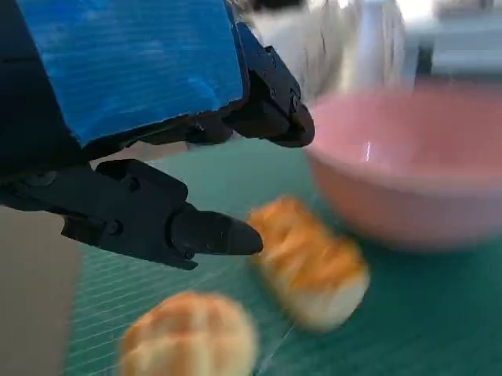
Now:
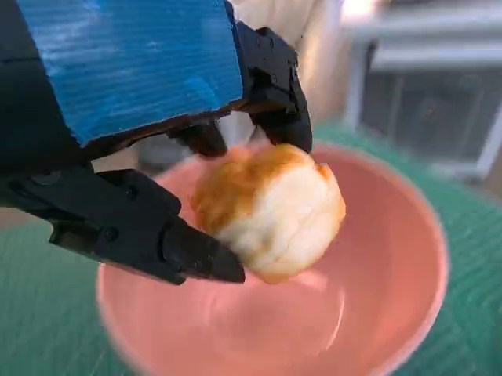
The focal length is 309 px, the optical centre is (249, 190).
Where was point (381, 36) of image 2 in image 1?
[439, 37]
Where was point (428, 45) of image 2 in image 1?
[483, 47]
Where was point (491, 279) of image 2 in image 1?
out of view
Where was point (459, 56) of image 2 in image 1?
out of view
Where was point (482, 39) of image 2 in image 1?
out of view
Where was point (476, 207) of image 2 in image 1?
out of view
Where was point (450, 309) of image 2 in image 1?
out of view
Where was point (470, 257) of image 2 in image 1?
out of view
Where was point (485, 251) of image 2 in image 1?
out of view
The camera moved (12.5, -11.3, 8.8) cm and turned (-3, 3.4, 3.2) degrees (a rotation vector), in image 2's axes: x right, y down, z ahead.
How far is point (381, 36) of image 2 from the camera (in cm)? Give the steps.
In image 1: (439, 37)
Lens distortion: small
Corrected for the turn = (439, 37) rotated by (3, -3.4, -3.2) degrees = (410, 12)
Parallax in x = 410 - 381 = 29 px
Pixels from centre = 410 - 249 = 161 px
Depth = (focal length * move right - pixels from centre * move ahead) / parallax = (309 * 12.5 - 161 * 8.8) / 29 = (3862.5 - 1416.8) / 29 = 2445.7 / 29 = 84.3 cm
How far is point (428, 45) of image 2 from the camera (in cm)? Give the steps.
In image 1: (483, 47)
Lens distortion: small
Corrected for the turn = (483, 47) rotated by (3, -3.4, -3.2) degrees = (453, 21)
Parallax in x = 453 - 428 = 25 px
Pixels from centre = 453 - 249 = 204 px
Depth = (focal length * move right - pixels from centre * move ahead) / parallax = (309 * 12.5 - 204 * 8.8) / 25 = (3862.5 - 1795.2) / 25 = 2067.3 / 25 = 82.7 cm
